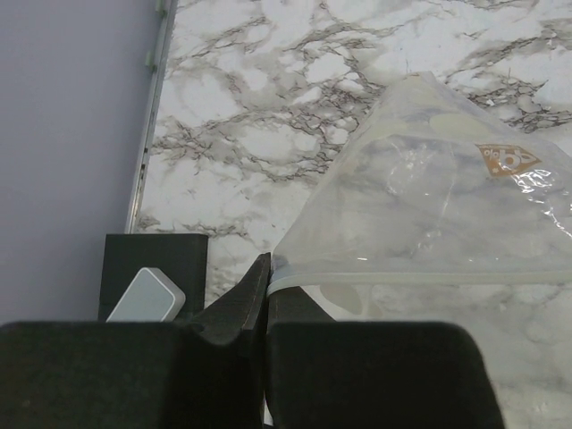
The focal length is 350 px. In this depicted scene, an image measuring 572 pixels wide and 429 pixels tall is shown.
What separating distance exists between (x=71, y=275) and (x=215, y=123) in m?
0.299

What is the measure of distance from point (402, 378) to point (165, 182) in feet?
1.736

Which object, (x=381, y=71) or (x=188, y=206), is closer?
(x=381, y=71)

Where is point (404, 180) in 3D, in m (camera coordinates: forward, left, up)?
(0.450, -0.148, 0.050)

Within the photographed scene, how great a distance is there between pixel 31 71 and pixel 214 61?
23.3cm

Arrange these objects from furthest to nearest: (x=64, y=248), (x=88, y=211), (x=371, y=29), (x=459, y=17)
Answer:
(x=88, y=211)
(x=64, y=248)
(x=371, y=29)
(x=459, y=17)

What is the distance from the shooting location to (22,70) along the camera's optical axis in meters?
0.415

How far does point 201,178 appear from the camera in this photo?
1.635 ft

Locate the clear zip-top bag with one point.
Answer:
(429, 206)

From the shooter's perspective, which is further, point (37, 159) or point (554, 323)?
point (37, 159)

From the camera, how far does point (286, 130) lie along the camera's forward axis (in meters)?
0.466

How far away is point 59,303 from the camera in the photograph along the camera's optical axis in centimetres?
47.8

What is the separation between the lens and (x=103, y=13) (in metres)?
0.509

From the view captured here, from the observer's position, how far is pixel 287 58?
0.483 meters

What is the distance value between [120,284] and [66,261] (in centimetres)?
8.2

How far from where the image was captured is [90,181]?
0.510 metres

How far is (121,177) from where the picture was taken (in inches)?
22.15

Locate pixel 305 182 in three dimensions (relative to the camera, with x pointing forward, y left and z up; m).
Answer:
(0.446, -0.021, 0.046)
